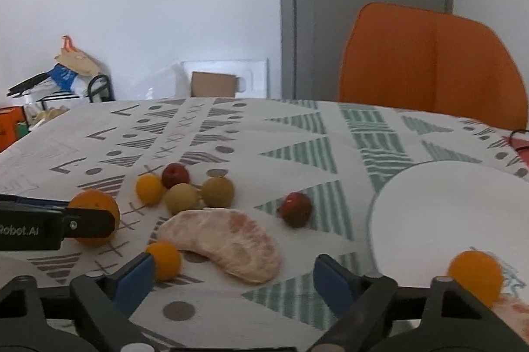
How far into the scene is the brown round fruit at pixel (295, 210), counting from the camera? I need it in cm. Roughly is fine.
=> 23
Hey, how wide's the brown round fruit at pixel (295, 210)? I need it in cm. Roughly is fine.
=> 2
